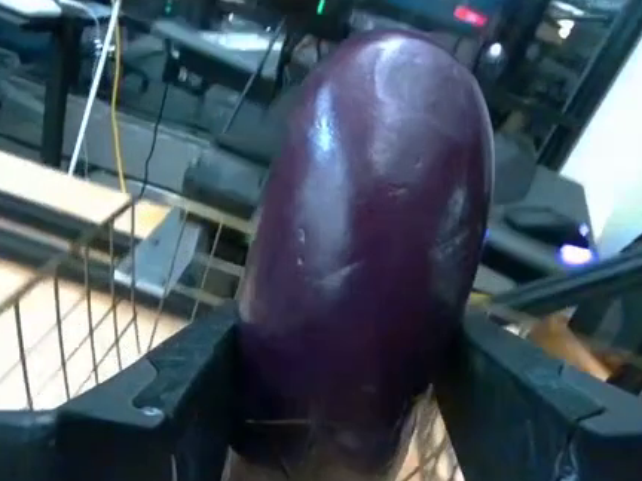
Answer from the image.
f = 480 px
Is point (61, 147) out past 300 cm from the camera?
No.

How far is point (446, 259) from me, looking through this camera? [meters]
0.076 m.

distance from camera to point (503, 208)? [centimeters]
75.9 cm.

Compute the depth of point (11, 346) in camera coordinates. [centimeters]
31.2 cm.

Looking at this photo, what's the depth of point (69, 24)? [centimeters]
160.5 cm.

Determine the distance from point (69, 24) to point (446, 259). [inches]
76.0 in.

